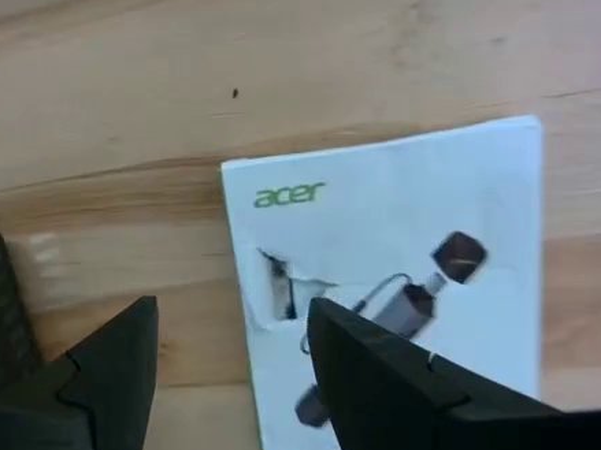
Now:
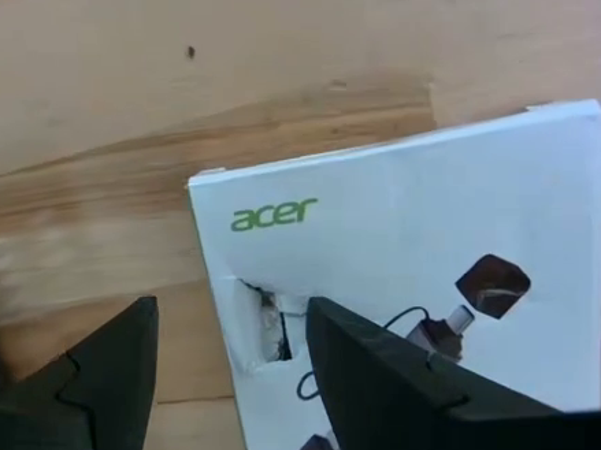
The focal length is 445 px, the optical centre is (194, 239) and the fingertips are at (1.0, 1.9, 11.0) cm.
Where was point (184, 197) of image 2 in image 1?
[215, 206]
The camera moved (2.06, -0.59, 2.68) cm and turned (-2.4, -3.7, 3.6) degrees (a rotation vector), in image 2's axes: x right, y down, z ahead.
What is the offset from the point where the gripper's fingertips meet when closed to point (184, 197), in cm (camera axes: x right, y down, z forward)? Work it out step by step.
Match in image 1: (215, 206)
Lens distortion: small
Corrected for the turn = (215, 206) rotated by (2.4, 3.7, -3.6) degrees = (241, 185)
Disparity in x = 241 - 184 = 57 px
Pixels from centre = 241 - 194 = 47 px
Depth = (focal length * move right - pixels from centre * move ahead) / disparity = (445 * 2.06 - 47 * 2.68) / 57 = (916.7 - 125.96) / 57 = 790.74 / 57 = 13.9 cm
Right of the camera = (x - centre x) * depth / focal length = (184 - 194) * 13.9 / 445 = -0.3 cm
Down from the camera = (y - centre y) * depth / focal length = (197 - 239) * 13.9 / 445 = -1.3 cm
Offset = (right, down, depth) - fingertips = (-0.3, -1.3, 13.9) - (1.0, 1.9, 11.0) = (-1.3, -3.2, 2.9) cm
Between the fingers? no
